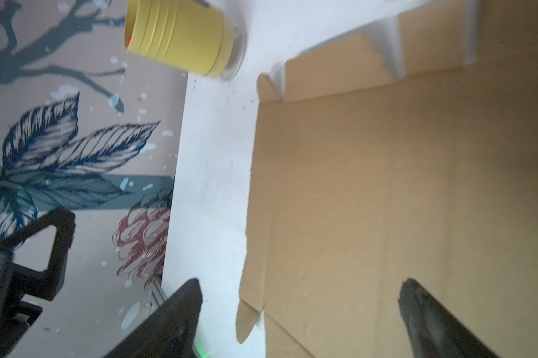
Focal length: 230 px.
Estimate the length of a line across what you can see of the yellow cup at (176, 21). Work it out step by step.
Physical span ≈ 17.1 cm
Opposite edges: (128, 5), (233, 40)
Span in pixels = √((233 − 128)² + (40 − 5)²) = 111 px
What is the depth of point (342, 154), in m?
0.242
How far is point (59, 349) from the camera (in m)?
0.529
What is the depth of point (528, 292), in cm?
13.8
